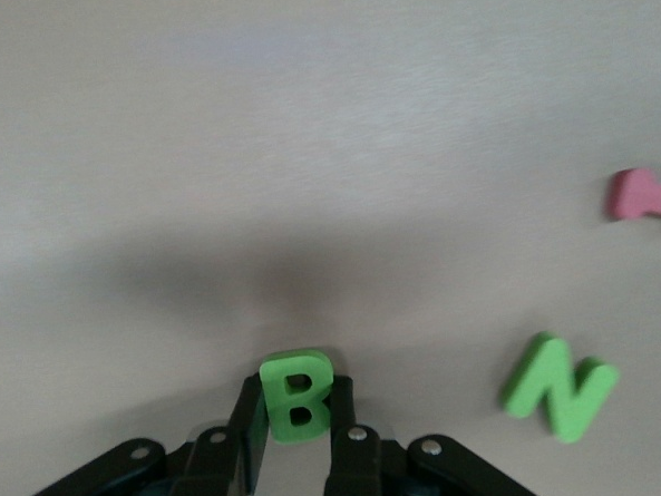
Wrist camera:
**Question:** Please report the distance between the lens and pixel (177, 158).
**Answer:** 146 millimeters

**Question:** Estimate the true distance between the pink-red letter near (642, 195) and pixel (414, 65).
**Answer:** 88 millimeters

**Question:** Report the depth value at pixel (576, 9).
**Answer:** 142 millimeters

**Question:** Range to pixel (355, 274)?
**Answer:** 152 millimeters

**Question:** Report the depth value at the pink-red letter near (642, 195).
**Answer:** 143 millimeters

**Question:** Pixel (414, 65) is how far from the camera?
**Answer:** 143 millimeters

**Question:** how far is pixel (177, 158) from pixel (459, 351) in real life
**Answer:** 120 millimeters

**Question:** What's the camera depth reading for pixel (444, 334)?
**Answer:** 155 millimeters

